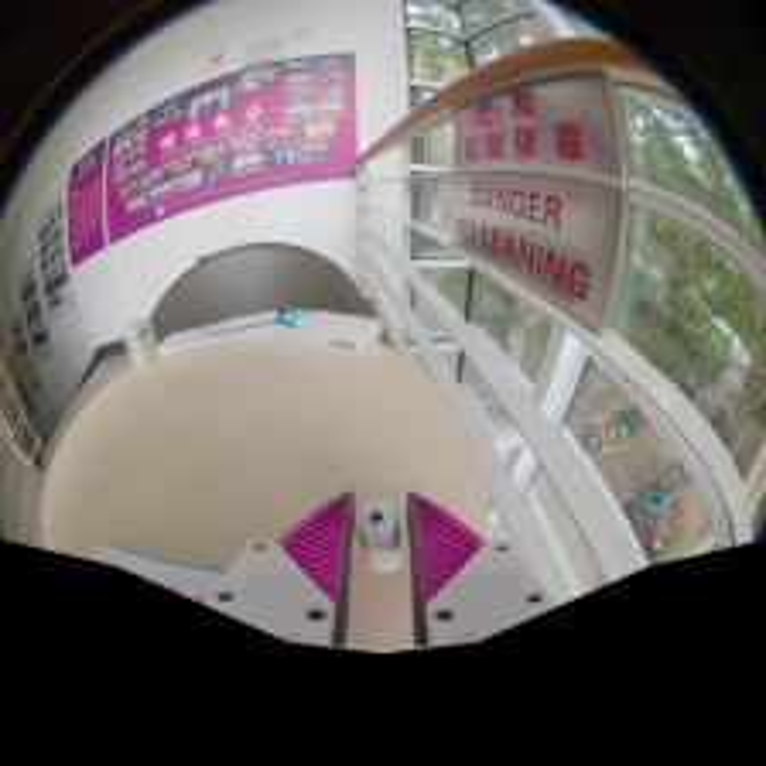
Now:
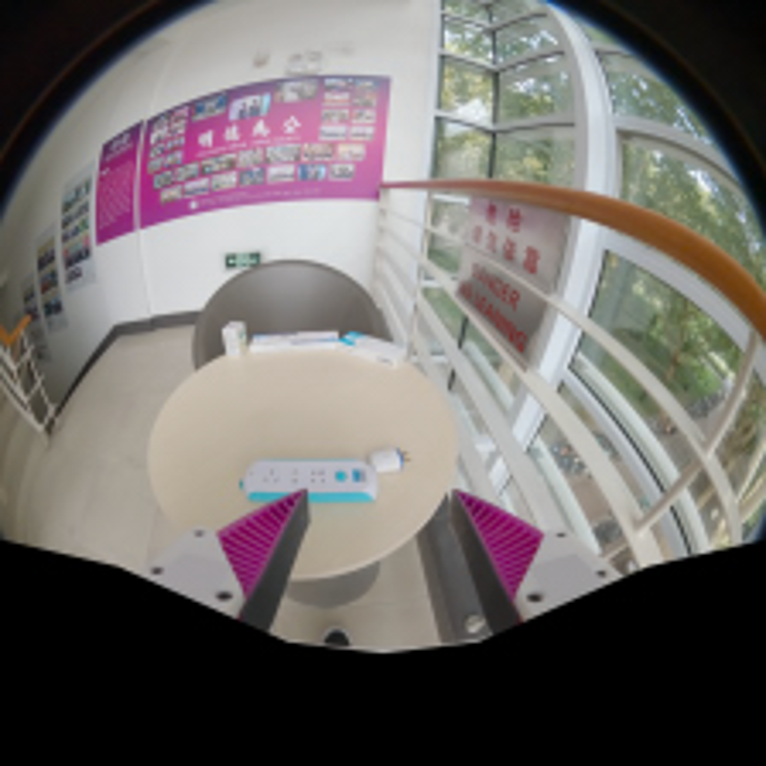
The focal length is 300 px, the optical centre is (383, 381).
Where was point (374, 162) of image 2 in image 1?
[347, 138]
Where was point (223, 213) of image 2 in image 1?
[191, 215]
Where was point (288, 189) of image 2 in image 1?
[257, 179]
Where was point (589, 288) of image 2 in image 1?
hidden
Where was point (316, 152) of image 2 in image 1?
[282, 136]
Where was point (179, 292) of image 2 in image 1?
hidden
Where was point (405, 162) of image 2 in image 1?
[381, 135]
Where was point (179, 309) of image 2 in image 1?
hidden
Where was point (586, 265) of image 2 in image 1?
hidden
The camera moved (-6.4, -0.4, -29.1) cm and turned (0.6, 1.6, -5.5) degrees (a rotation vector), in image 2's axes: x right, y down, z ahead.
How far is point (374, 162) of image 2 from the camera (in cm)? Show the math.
Same point in image 1: (347, 138)
Lens distortion: too large to triangulate
Estimated depth ≈ 185.9 cm
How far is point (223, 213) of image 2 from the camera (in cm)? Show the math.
Same point in image 1: (191, 215)
Lens distortion: too large to triangulate
Estimated depth ≈ 189.3 cm
